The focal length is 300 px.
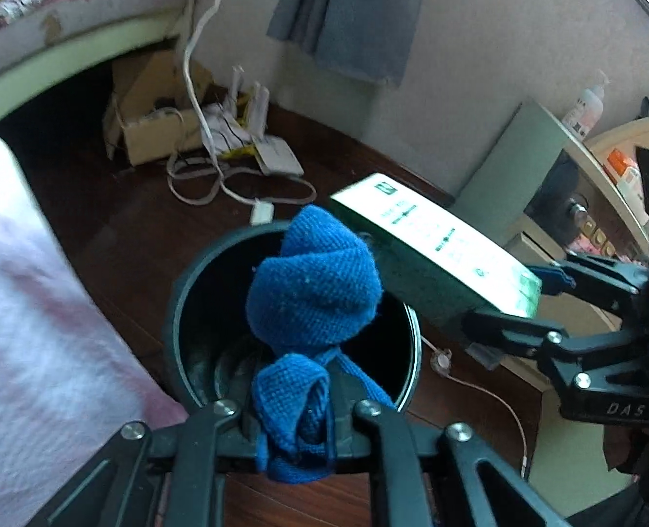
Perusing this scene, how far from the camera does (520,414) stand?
545 millimetres

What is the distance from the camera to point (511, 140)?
533 millimetres

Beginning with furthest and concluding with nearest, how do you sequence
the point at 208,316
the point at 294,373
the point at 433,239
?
the point at 208,316
the point at 433,239
the point at 294,373

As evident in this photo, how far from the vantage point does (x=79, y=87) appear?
0.526 meters

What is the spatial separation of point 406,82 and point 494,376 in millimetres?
720

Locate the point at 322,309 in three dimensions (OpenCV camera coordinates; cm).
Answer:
(0.0, 1.3, 8.3)

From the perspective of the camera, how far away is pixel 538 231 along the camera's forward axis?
37.0cm

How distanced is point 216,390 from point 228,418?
0.338m

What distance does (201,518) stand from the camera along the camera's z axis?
3.6cm

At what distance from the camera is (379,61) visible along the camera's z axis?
0.449 m

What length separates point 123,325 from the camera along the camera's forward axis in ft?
1.353

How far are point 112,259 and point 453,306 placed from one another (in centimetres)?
57.3

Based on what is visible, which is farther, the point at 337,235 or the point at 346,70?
the point at 346,70

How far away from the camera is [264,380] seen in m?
0.076

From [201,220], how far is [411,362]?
494 millimetres

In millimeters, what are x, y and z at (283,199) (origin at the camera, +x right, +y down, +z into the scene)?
(-93, -148, 668)

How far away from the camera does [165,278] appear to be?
1.591 feet

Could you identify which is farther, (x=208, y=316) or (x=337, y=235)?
(x=208, y=316)

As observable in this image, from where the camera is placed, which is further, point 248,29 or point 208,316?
point 248,29

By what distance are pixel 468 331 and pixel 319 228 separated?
87 millimetres

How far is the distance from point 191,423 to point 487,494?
0.258ft

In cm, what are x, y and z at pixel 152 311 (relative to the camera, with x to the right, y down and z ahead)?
(-29.2, 8.1, 44.4)

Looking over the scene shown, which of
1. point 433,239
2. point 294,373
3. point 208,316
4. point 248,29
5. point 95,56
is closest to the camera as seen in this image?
point 294,373
